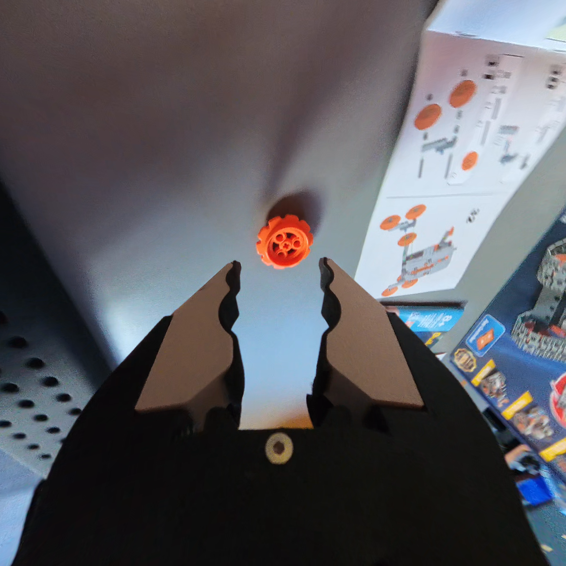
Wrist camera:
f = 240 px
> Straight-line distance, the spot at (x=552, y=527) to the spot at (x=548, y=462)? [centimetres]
566
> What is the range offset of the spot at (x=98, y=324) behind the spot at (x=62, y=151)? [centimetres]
6
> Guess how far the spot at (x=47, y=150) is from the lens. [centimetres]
11
